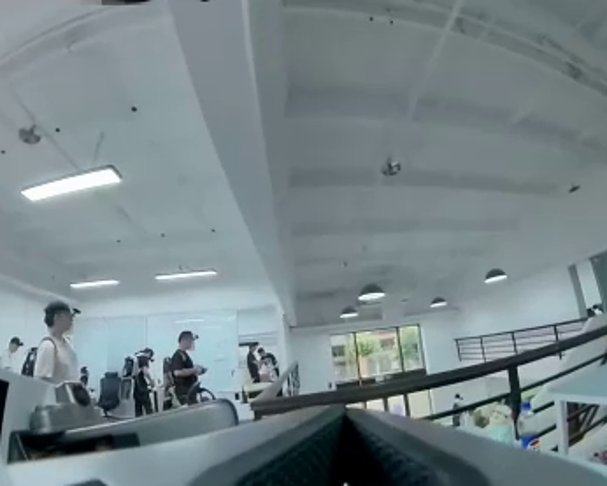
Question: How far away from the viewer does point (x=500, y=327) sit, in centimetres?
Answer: 561.0 centimetres.

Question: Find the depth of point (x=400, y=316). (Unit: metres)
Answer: 7.347 metres.

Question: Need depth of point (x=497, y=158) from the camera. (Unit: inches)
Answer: 130.9 inches.

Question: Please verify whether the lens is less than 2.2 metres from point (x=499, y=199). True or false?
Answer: False.

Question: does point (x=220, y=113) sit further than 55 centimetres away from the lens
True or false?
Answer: True.

